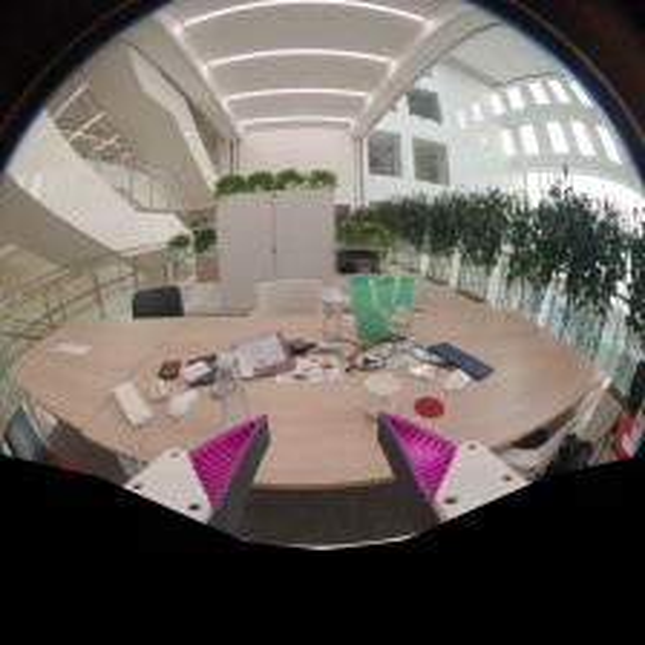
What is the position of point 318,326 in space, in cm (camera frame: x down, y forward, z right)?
(2.7, 120.6, -2.8)

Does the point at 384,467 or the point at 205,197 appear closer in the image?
the point at 384,467

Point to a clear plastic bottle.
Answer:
(228, 381)

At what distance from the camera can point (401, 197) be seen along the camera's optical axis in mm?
4365

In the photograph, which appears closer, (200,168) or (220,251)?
(220,251)

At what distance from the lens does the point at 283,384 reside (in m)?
0.759

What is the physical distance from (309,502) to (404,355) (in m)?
1.201

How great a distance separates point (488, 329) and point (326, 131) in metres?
9.103

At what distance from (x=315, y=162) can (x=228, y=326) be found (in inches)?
329.56

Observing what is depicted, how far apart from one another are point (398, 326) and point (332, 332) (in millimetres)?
280

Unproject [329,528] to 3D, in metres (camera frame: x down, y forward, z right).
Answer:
(1.253, 1.123, 0.034)

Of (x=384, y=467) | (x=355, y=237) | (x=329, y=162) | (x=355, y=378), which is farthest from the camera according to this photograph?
(x=329, y=162)

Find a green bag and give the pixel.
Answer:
(384, 298)

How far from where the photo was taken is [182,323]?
49.10 inches

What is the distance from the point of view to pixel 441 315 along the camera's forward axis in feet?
4.485

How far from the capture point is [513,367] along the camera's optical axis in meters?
0.780

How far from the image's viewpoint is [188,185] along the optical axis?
17.773ft

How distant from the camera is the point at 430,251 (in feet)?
12.658

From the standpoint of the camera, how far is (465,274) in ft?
10.337
